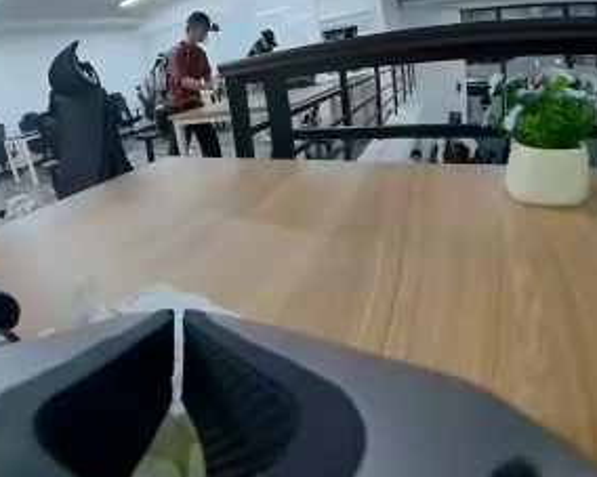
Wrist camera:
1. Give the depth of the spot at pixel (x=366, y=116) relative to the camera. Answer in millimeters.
2760 mm
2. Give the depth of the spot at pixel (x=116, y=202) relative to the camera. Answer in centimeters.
58.1 cm
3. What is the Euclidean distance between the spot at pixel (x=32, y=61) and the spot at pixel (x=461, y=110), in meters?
8.224 m
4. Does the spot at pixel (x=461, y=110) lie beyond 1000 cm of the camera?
no
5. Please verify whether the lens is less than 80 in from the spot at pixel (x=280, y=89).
yes
